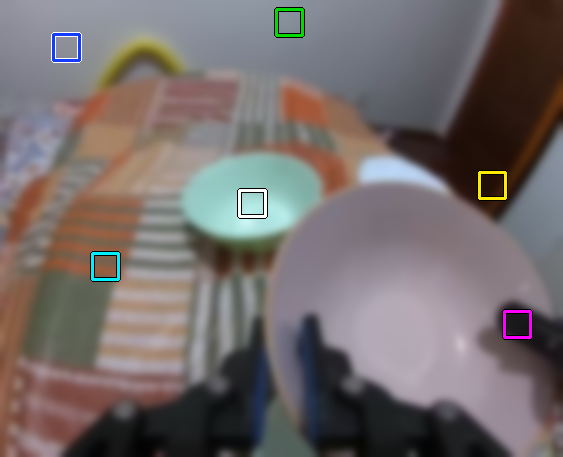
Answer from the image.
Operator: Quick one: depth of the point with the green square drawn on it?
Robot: About 126.9 cm.
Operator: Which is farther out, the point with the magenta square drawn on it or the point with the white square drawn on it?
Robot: The point with the white square drawn on it.
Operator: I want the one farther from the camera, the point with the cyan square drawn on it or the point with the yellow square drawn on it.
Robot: The point with the yellow square drawn on it.
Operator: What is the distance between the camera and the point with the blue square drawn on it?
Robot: About 94.4 cm.
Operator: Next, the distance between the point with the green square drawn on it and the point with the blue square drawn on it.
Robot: About 106.2 cm.
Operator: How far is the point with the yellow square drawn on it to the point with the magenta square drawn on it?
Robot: About 203.9 cm.
